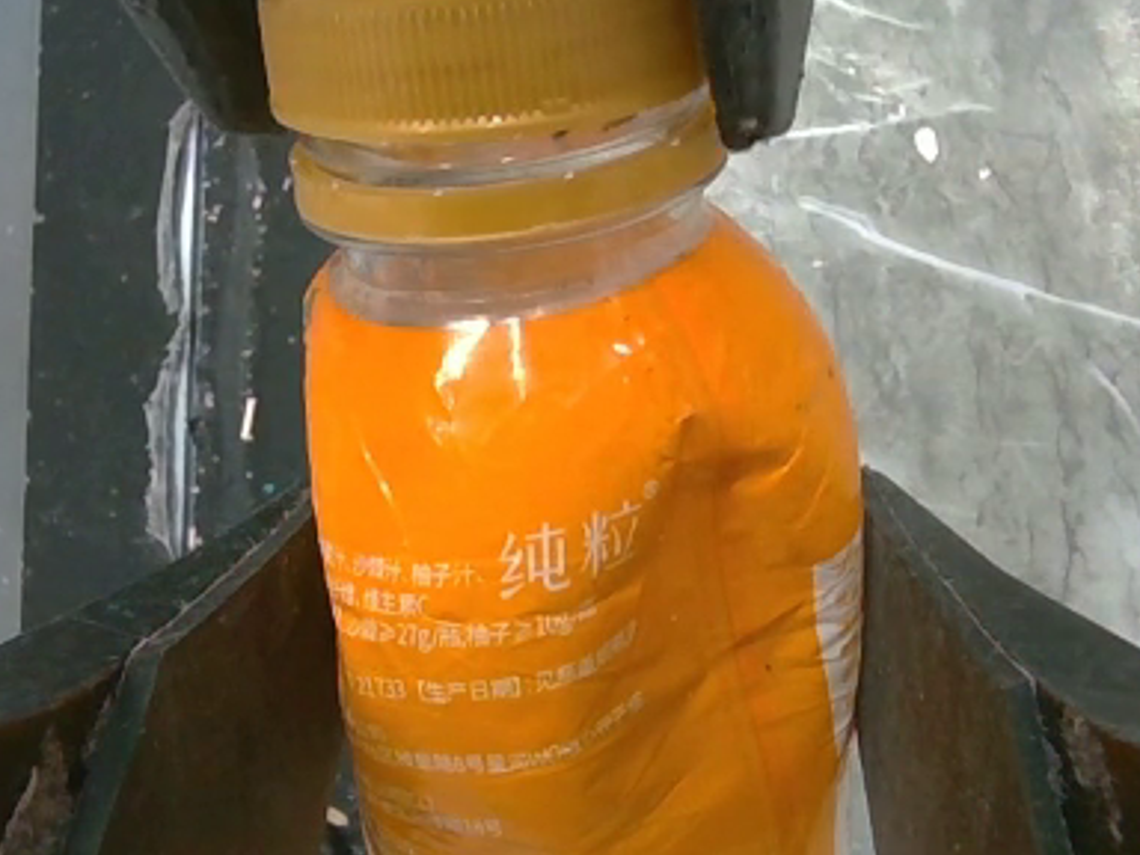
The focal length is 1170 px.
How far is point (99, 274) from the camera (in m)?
0.329
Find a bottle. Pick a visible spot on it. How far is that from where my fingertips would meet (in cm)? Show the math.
Where the fingertips would meet: at (600, 501), depth ≈ 14.9 cm
Bottle: at (583, 443), depth ≈ 9.7 cm
Forward = object depth - fingertip depth = 9.7 - 14.9 = -5.2 cm
Right of the fingertips ≈ 0.0 cm
Down from the fingertips ≈ -1.1 cm
Distance = sqrt(forward^2 + right^2 + down^2) = sqrt((-5.2)^2 + 0.0^2 + (-1.1)^2) = 5.3 cm
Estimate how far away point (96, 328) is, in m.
0.328
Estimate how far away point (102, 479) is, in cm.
32.3
